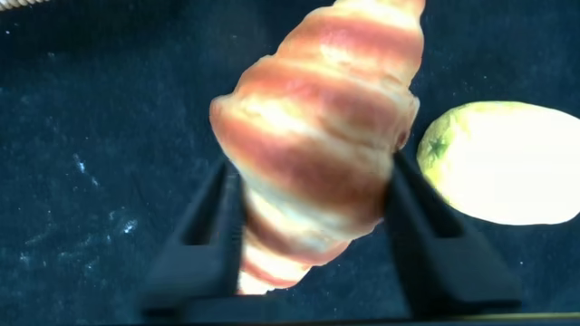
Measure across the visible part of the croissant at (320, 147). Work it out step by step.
Real size ≈ 6.2 cm
Edges: (221, 147), (401, 147)
Size in the image = 401 - 221 = 180 px
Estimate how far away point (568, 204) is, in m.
0.14
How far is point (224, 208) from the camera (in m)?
0.09
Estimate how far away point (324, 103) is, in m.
0.09
